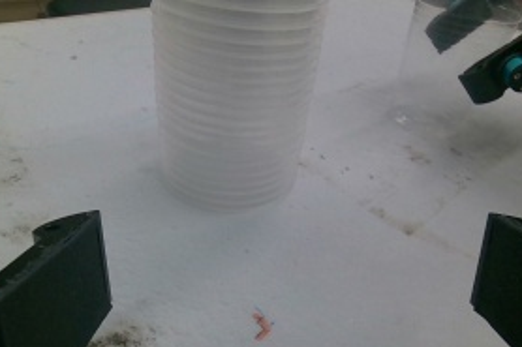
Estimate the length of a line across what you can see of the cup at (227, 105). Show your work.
Actual size ≈ 6.4 cm
Opposite edges: (158, 105), (308, 105)
Size in the image = 308 - 158 = 150 px
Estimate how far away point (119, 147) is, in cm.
21.9
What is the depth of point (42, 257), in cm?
7.3
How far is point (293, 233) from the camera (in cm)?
18.1
